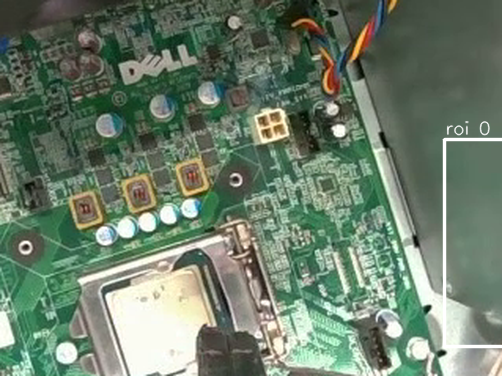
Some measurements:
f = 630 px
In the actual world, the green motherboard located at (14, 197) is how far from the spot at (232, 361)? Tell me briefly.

Straight line: 0.102 metres.

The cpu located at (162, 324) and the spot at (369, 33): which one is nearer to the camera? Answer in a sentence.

That would be the spot at (369, 33).

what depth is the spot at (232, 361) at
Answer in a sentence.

Its depth is about 0.149 metres.

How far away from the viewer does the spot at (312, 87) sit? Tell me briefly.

0.222 metres or so.

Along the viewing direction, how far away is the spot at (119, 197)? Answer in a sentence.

The spot at (119, 197) sits about 0.212 metres away.

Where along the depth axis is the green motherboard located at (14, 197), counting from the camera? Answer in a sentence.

It's 0.207 metres away.

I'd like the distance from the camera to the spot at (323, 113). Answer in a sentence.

It's about 0.214 metres away.

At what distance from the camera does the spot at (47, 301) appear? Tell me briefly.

Somewhere near 0.209 metres.

